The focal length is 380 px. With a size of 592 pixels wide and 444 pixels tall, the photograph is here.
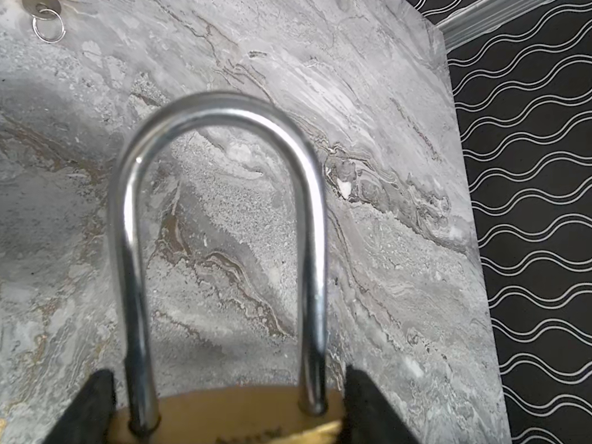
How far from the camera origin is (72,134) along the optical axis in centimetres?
19.7

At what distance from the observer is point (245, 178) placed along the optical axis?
28.9cm

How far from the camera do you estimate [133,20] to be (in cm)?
23.4

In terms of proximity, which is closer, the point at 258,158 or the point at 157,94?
the point at 157,94

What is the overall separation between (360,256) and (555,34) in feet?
1.587

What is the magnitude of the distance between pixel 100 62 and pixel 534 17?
0.668 metres

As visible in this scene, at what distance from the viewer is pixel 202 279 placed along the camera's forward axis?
25.0cm

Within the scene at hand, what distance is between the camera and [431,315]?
0.458 meters

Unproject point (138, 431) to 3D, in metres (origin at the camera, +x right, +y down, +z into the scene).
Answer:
(-0.031, 0.038, 0.073)

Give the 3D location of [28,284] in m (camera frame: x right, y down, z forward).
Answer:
(-0.134, 0.029, 0.174)

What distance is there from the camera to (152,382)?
0.253ft

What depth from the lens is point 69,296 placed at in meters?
0.188

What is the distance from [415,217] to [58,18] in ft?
1.336

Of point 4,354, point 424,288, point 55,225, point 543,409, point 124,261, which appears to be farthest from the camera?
point 543,409

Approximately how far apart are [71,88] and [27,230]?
0.081 metres

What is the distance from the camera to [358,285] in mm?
373

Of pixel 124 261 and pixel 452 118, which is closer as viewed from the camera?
pixel 124 261

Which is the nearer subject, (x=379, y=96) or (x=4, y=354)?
(x=4, y=354)

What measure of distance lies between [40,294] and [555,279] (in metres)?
0.609

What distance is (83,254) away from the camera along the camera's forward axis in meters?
0.195

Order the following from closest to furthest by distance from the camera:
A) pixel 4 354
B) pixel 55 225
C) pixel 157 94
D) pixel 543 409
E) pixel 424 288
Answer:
pixel 4 354
pixel 55 225
pixel 157 94
pixel 424 288
pixel 543 409

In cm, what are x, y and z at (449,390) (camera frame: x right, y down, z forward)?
(15.8, 16.4, 45.9)

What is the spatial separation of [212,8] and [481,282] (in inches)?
19.06
